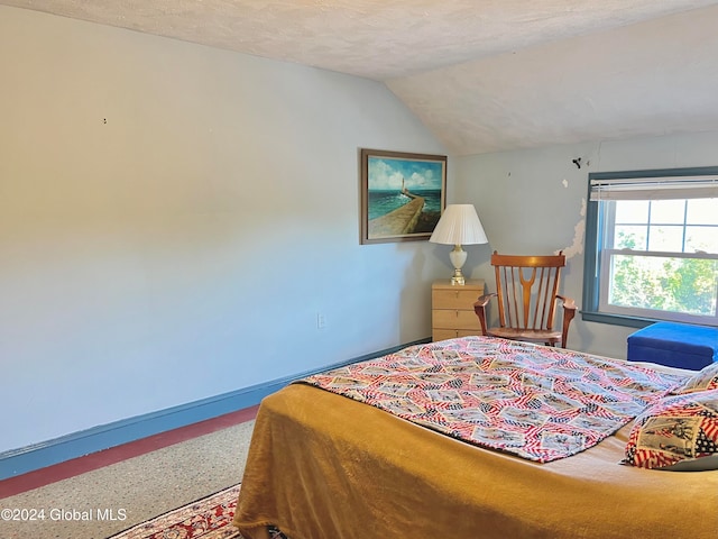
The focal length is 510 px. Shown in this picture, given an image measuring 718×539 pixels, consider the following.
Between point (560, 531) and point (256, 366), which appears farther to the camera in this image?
point (256, 366)

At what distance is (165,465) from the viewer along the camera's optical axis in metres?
2.66

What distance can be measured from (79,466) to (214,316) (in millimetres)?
1086

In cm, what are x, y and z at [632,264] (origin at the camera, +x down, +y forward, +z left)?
(-4, 377, -203)

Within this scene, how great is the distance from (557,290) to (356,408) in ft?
8.58

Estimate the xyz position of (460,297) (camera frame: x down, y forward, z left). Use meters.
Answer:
(0.23, 4.20, -0.84)

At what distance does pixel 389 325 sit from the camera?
432 centimetres

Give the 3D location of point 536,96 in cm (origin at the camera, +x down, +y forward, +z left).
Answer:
(-122, 358, -125)

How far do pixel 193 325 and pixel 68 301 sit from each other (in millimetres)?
714

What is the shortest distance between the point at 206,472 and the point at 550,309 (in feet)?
8.67

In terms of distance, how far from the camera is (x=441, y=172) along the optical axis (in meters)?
4.59

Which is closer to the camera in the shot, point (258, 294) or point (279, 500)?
point (279, 500)

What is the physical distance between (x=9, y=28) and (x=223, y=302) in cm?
180

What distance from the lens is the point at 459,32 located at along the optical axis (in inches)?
111

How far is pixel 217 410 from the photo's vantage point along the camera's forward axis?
329cm

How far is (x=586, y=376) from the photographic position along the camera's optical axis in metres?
2.06

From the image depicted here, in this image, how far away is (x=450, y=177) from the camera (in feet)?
15.5

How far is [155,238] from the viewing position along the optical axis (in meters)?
2.96

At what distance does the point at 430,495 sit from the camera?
1.35m

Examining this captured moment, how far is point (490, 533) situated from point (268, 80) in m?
3.01

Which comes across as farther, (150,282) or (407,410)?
(150,282)

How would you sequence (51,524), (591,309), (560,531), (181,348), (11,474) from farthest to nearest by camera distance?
(591,309), (181,348), (11,474), (51,524), (560,531)

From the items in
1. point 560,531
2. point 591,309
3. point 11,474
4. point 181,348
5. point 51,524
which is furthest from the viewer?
point 591,309
